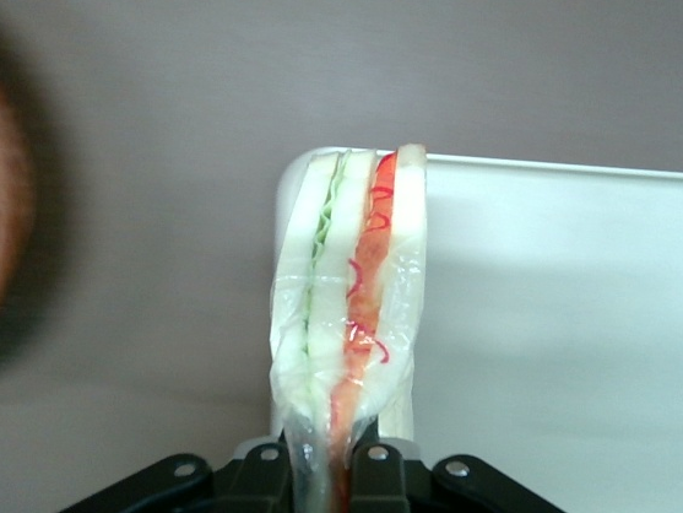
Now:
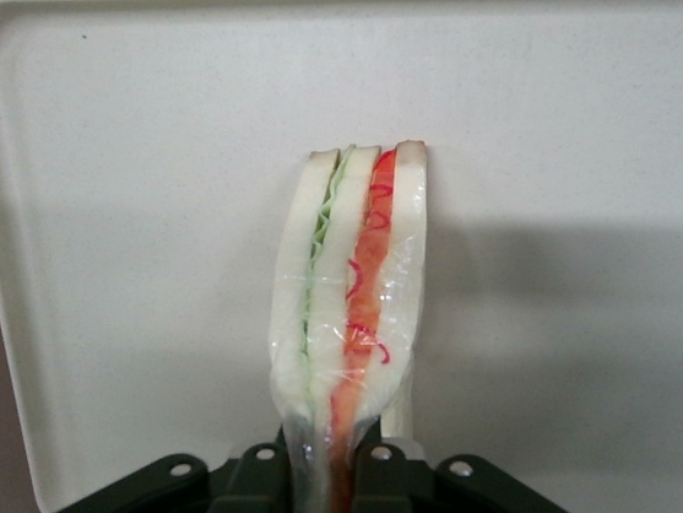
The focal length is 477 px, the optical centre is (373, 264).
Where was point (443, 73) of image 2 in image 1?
[600, 214]
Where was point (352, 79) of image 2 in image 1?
[544, 213]
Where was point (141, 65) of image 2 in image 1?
hidden
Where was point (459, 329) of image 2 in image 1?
[591, 368]
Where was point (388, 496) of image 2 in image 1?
on the gripper
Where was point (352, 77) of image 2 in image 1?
[544, 212]
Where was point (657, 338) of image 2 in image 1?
out of view
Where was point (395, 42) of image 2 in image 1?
[574, 194]
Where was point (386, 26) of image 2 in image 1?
[570, 185]
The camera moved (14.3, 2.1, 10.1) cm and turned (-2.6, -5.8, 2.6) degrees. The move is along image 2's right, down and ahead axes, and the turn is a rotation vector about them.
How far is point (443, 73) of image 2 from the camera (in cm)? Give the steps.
Same point in image 1: (600, 214)
Lens distortion: small
Corrected for the turn = (600, 214) rotated by (2.6, 5.8, -2.6) degrees = (661, 176)
Disparity in x = 661 - 443 = 218 px
Pixels from centre = 661 - 373 = 288 px
Depth = (focal length * move right - pixels from centre * move ahead) / disparity = (477 * 14.3 - 288 * 10.1) / 218 = (6821.1 - 2908.8) / 218 = 3912.3 / 218 = 17.9 cm
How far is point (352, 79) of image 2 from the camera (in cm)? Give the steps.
Same point in image 1: (544, 213)
Lens distortion: small
Corrected for the turn = (544, 213) rotated by (2.6, 5.8, -2.6) degrees = (599, 179)
Disparity in x = 599 - 352 = 247 px
Pixels from centre = 599 - 373 = 226 px
Depth = (focal length * move right - pixels from centre * move ahead) / disparity = (477 * 14.3 - 226 * 10.1) / 247 = (6821.1 - 2282.6) / 247 = 4538.5 / 247 = 18.4 cm
